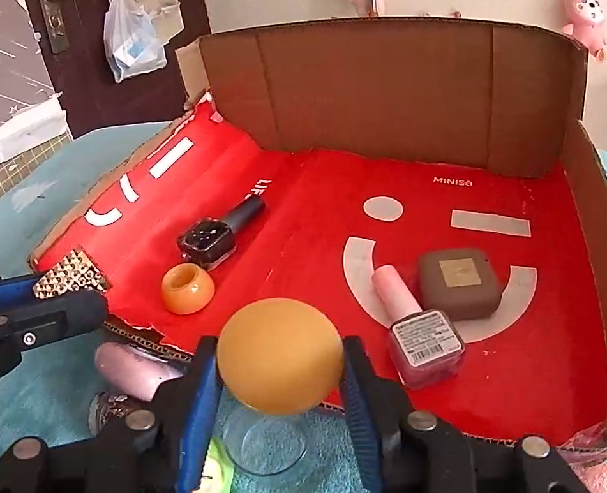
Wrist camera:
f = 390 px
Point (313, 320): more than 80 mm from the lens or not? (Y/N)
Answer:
Y
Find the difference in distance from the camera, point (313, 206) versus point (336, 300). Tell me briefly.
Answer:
Around 77 mm deeper.
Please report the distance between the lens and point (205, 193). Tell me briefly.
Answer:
Point (205, 193) sits about 348 mm away.
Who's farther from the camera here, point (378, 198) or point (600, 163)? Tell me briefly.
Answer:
The more distant is point (378, 198).
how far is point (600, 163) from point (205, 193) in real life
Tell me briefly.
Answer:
Estimated: 319 mm.
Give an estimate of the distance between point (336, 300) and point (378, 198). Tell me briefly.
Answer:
Roughly 116 mm.
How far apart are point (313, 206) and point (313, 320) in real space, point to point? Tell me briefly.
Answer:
210 mm
